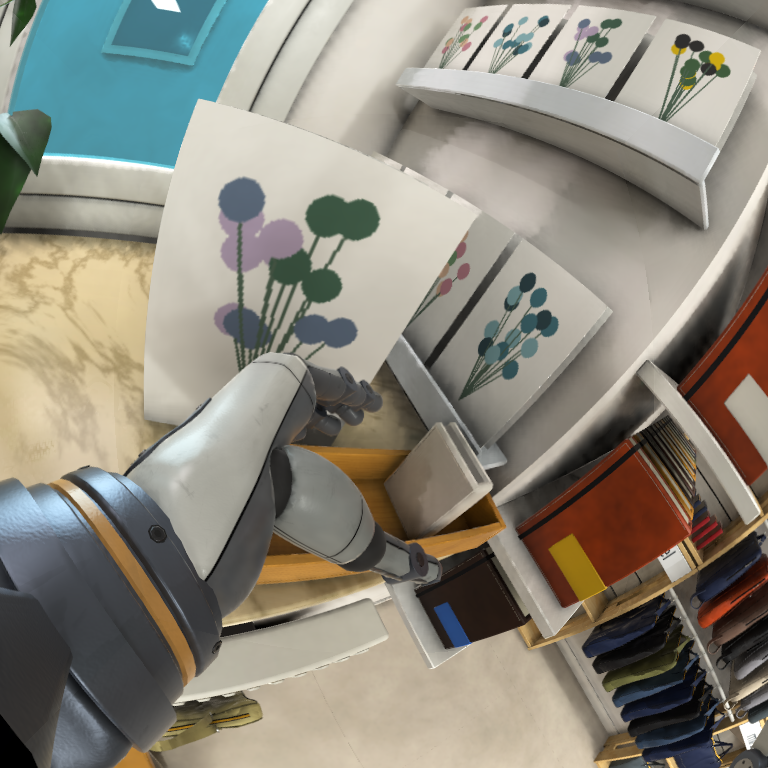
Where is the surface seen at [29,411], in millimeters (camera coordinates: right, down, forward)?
(-314, 24, 187)

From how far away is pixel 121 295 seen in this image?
0.344 metres

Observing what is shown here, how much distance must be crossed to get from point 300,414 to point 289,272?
5.02 inches

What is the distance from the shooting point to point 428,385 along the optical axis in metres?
0.341

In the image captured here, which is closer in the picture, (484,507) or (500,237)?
(500,237)

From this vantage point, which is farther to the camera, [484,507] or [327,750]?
[327,750]

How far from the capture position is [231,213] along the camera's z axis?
0.171 metres

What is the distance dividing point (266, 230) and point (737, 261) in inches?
19.88

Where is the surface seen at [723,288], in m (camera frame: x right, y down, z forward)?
(0.440, -0.124, 0.278)

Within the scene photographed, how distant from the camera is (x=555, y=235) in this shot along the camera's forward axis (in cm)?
31.3

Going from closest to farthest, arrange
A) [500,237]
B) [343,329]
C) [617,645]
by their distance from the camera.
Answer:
[343,329]
[500,237]
[617,645]

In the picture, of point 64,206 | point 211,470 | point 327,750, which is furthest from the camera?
point 327,750

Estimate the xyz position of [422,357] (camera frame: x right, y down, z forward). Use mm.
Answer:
(43, -30, 381)

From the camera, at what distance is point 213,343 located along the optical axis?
0.230 m

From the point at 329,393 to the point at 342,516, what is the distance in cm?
7.6

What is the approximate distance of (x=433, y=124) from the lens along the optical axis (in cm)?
45.6

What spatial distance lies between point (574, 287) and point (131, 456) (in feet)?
1.282

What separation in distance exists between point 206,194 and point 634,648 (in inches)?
68.45

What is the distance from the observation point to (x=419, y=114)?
0.483 metres

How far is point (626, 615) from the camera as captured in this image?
0.980 m

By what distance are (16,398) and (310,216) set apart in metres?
0.312

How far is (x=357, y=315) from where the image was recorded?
0.814ft

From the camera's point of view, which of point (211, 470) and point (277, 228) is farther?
point (277, 228)
